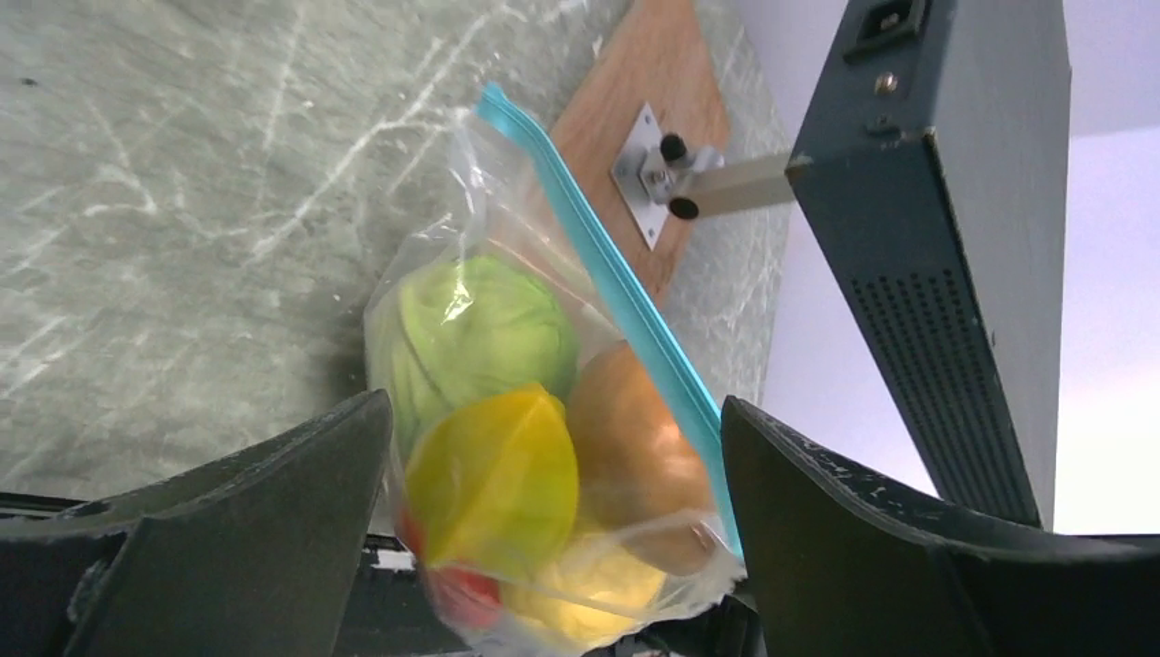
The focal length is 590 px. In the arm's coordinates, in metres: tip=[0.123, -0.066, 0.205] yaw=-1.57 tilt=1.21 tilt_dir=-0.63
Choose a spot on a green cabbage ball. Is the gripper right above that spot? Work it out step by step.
Green cabbage ball: at (441, 372)
Spot straight below the gripper: (184, 359)
Gap right in the image ≈ 0.043 m
Gap up in the image ≈ -0.002 m
Image right, in the arm's axes = (cos(yaw), sin(yaw)) = (cos(-1.57), sin(-1.57)) = (0.001, -1.000)
Image up, in the arm's axes = (-sin(yaw), cos(yaw)) = (1.000, 0.001)
Move = gap right × image right + gap up × image up = 0.043 × (0.001, -1.000) + (-0.002) × (1.000, 0.001) = (-0.002, -0.043) m
Target = tip + move = (0.123, -0.066) + (-0.002, -0.043) = (0.121, -0.109) m
Distance to move = √((-0.002)² + (-0.043)²) = 0.043 m
Lined up (within 0.02 m)? 0.043 ≥ 0.02, so no
